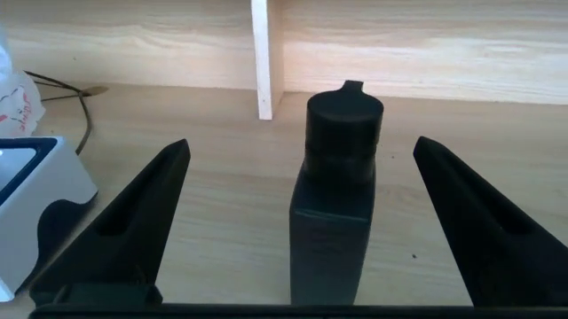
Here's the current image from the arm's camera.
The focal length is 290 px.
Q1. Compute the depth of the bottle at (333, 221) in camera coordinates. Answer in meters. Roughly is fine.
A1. Close to 0.12 meters.

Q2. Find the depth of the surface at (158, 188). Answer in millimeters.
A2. 92 millimeters, roughly.

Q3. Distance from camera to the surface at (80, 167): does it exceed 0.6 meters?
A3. no

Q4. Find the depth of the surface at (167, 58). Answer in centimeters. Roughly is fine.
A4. I'd estimate 49 centimeters.

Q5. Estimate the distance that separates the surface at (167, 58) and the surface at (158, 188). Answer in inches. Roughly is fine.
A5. Just about 18 inches.

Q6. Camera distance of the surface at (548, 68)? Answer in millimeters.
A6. Around 373 millimeters.

